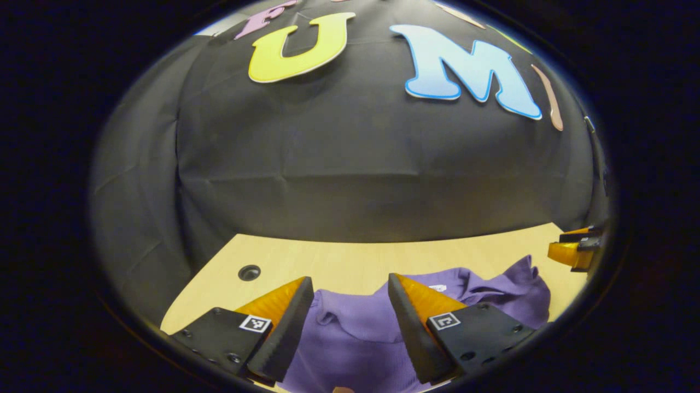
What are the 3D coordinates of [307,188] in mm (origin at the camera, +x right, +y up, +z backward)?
(-95, 31, -385)

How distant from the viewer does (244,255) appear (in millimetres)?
350

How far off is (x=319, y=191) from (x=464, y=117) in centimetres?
35.9

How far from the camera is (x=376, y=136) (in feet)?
1.031

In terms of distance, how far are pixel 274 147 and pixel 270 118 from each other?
0.084m

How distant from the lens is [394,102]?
0.285 meters

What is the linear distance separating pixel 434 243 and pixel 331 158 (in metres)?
0.323

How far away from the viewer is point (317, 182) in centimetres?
37.4

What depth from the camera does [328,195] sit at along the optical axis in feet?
1.245

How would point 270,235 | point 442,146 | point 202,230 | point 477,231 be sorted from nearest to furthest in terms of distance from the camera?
point 442,146, point 477,231, point 270,235, point 202,230

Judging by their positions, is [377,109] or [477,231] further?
[477,231]

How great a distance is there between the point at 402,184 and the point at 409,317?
11.59 inches

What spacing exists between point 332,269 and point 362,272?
5.9 cm

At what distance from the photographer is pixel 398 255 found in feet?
1.140

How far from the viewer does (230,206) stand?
0.471 meters

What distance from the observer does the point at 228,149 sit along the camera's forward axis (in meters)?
0.394

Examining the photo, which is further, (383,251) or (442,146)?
(383,251)

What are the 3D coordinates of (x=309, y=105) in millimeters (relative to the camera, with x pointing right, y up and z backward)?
(-85, 230, -315)

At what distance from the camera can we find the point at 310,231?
43.1 cm

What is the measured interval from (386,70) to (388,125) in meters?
0.144

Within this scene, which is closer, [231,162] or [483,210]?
[483,210]

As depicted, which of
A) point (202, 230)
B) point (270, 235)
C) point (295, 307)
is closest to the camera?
point (295, 307)

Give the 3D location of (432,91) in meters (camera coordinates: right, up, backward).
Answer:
(0.161, 0.239, -0.246)
